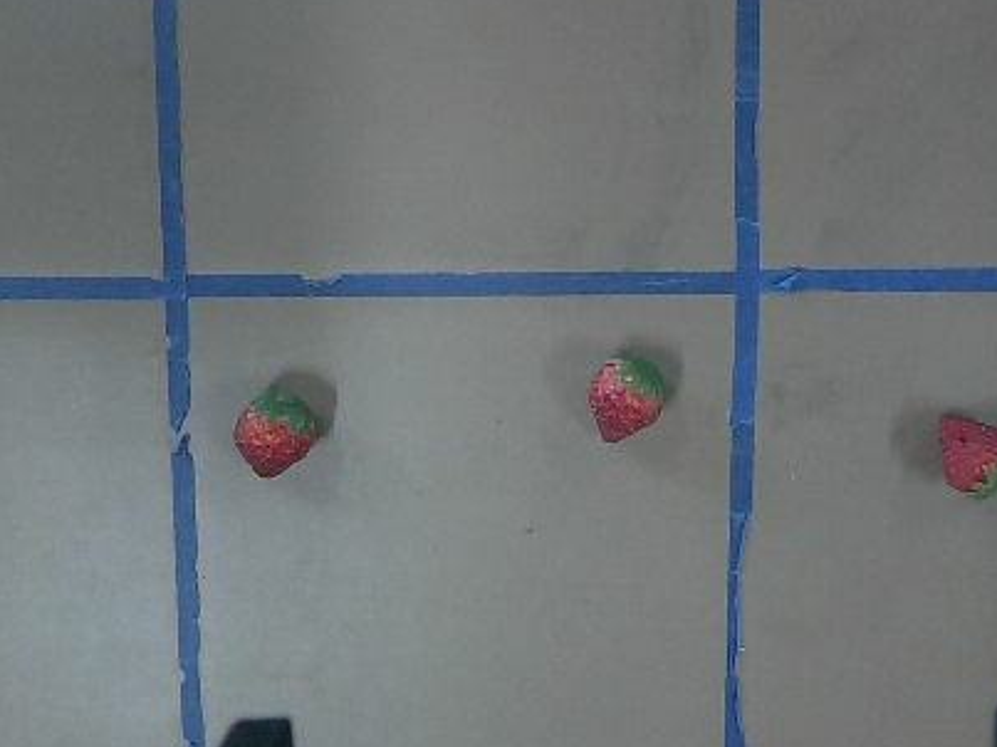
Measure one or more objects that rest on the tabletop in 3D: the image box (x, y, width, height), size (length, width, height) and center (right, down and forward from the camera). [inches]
red strawberry: [589, 359, 79, 84]; [1.3, 1.1, 1.1]; [2.1, 0.3, 18.8] in
red strawberry: [233, 388, 89, 89]; [1.2, 1.1, 1.2]; [-3.6, 0.9, 19.2] in

